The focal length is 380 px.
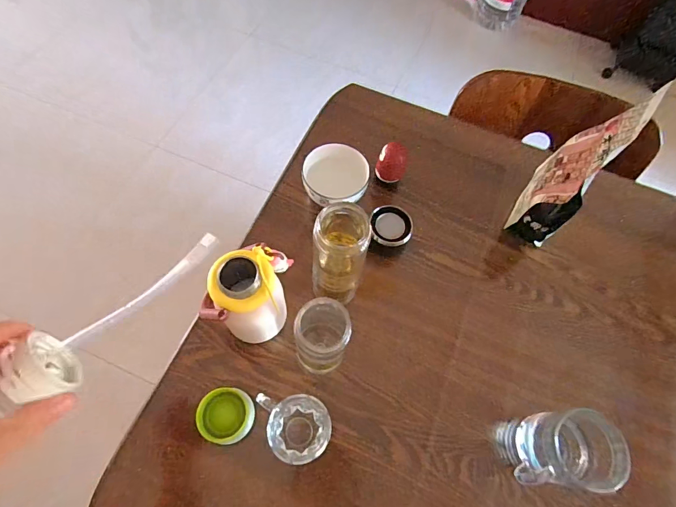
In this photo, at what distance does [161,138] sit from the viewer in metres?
1.829

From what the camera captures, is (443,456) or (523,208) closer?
(443,456)

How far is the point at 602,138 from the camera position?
22.82 inches

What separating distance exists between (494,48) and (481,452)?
7.887 ft

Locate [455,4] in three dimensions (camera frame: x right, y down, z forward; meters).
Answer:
(0.679, -1.441, 2.211)

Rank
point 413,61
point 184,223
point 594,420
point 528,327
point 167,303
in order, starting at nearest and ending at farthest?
1. point 594,420
2. point 528,327
3. point 167,303
4. point 184,223
5. point 413,61

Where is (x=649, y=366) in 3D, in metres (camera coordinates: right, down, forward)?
(0.501, 0.183, 0.616)

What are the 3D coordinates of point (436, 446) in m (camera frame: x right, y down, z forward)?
(0.139, 0.273, 0.540)

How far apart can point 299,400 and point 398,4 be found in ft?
8.281

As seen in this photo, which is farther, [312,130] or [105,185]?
[105,185]

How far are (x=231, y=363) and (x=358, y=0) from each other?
252.5cm

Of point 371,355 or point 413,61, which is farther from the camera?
point 413,61

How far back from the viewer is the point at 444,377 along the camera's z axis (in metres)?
0.577

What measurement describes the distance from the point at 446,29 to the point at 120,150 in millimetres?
1950

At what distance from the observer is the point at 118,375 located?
1204 mm

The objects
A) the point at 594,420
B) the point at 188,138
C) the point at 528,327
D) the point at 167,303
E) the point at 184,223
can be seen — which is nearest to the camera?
the point at 594,420

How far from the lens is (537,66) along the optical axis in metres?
2.222

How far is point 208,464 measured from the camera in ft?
1.723

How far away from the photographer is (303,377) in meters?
0.563

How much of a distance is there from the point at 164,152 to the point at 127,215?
434 mm

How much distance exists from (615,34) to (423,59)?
1.000 metres

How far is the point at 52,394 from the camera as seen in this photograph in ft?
0.979

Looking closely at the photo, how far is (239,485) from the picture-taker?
519 mm
